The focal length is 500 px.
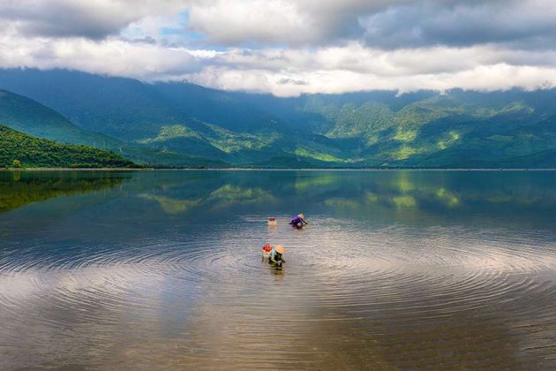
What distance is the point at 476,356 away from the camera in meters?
21.2

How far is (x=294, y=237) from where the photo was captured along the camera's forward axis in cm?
5566

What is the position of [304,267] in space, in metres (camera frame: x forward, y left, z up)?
(39.34, -2.07, -6.49)

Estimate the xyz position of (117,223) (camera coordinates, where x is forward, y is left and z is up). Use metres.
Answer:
(65.06, 21.05, -4.93)

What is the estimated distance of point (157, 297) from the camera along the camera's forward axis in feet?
97.4

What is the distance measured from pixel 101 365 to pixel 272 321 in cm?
875

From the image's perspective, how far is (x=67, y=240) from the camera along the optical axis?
5025 centimetres

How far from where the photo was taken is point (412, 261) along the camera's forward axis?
1628 inches

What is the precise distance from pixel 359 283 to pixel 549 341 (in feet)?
42.1

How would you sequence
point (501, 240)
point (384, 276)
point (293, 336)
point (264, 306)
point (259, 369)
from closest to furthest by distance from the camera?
1. point (259, 369)
2. point (293, 336)
3. point (264, 306)
4. point (384, 276)
5. point (501, 240)

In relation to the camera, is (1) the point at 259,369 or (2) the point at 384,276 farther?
(2) the point at 384,276

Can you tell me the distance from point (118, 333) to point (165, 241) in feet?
88.8

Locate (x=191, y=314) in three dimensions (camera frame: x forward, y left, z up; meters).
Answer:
(26.66, 4.68, -6.91)

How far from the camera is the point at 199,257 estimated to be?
4234 cm

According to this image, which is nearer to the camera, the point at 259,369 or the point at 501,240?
the point at 259,369

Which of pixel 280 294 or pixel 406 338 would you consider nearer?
pixel 406 338

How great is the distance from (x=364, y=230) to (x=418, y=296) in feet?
98.1

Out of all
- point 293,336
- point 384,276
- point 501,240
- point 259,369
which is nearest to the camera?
point 259,369

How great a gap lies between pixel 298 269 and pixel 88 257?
1779cm

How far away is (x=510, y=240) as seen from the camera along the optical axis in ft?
174

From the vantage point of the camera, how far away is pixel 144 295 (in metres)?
30.0

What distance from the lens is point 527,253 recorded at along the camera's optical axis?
150 feet

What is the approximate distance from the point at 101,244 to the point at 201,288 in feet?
66.3
